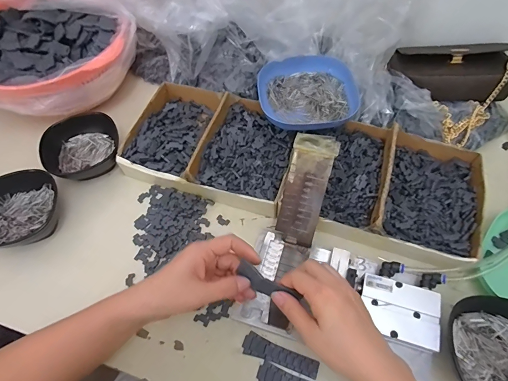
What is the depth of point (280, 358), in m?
0.36
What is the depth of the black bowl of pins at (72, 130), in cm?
49.6
